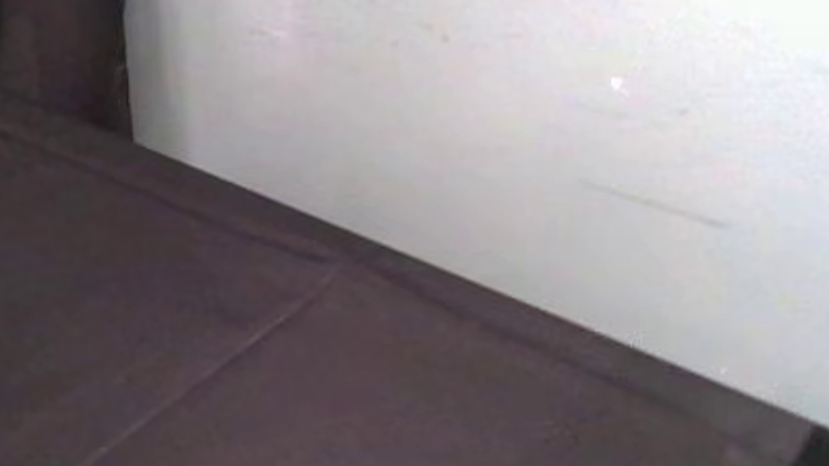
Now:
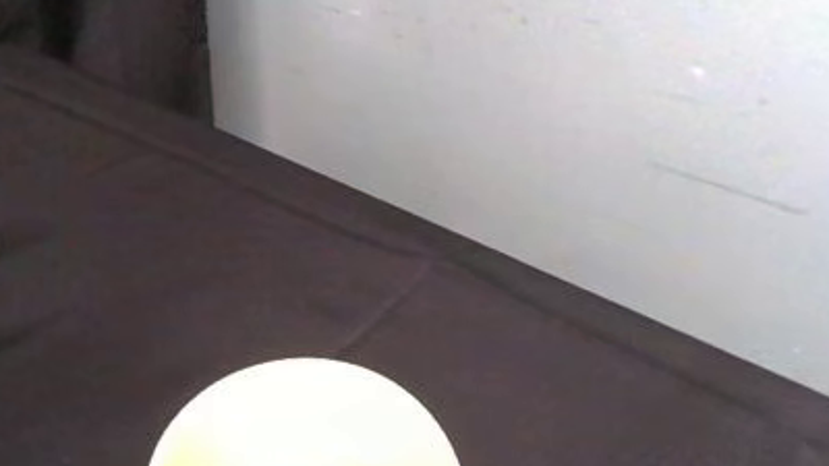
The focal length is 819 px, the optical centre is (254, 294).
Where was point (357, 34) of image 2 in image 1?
[281, 55]
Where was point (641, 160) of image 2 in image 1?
[565, 177]
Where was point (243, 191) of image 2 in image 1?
[148, 198]
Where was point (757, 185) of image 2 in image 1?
[679, 199]
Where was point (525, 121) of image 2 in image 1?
[449, 140]
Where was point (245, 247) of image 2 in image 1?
[145, 253]
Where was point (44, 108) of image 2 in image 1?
out of view
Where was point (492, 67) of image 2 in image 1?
[415, 85]
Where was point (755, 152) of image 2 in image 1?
[676, 164]
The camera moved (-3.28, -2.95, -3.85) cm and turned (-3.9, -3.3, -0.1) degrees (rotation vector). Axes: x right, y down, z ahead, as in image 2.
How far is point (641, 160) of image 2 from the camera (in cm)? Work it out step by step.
Match in image 1: (565, 177)
Lens distortion: small
With the camera's turn undone = (565, 177) rotated by (3.9, 3.3, 0.1) degrees = (625, 116)
Parallax in y = 116 - 160 = -44 px
Pixels from centre = 116 - 294 = -178 px
Depth = (focal length * move down - pixels from centre * move ahead) / parallax = (819 * (-2.95) - (-178) * (-3.85)) / (-44) = (-2416.05 - 685.3) / (-44) = -3101.35 / (-44) = 70.5 cm
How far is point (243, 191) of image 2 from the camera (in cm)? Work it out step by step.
Match in image 1: (148, 198)
Lens distortion: small
With the camera's turn undone = (148, 198) rotated by (3.9, 3.3, 0.1) degrees = (195, 142)
Parallax in y = 142 - 191 = -49 px
Pixels from centre = 142 - 294 = -152 px
Depth = (focal length * move down - pixels from centre * move ahead) / parallax = (819 * (-2.95) - (-152) * (-3.85)) / (-49) = (-2416.05 - 585.2) / (-49) = -3001.25 / (-49) = 61.2 cm
